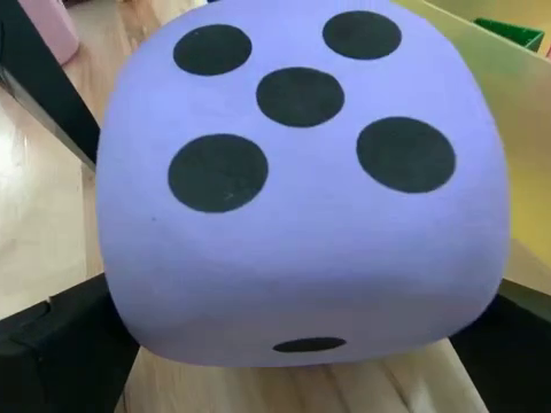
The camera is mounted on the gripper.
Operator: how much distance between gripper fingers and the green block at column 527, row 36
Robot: Looks like 6.0 inches.
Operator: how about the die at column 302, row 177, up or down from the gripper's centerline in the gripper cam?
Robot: I'd say up.
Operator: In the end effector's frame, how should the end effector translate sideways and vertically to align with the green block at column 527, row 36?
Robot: It's 4.2 inches to the right and 2.7 inches up.
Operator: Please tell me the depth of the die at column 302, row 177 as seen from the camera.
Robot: The depth is 2.4 inches.
